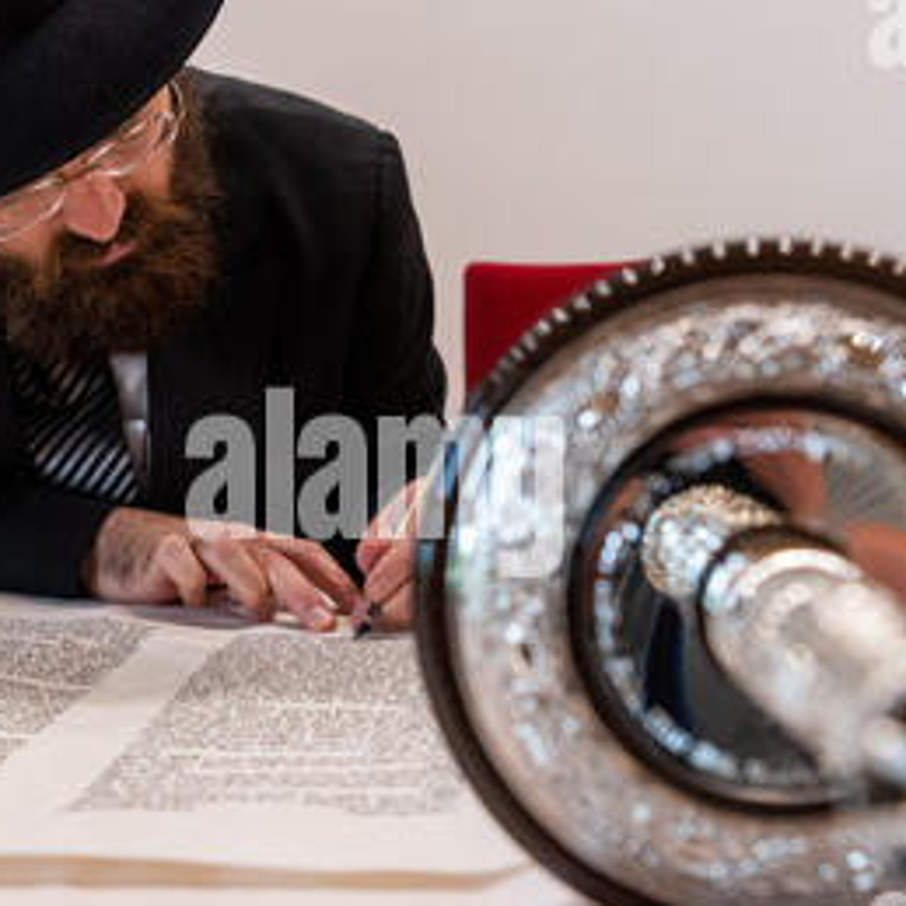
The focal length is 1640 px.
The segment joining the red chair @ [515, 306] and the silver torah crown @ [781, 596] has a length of 32.5 in.
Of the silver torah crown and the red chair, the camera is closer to the silver torah crown.
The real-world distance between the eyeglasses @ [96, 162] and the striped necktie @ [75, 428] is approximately 9.2 in.
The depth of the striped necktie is 41.4 in.
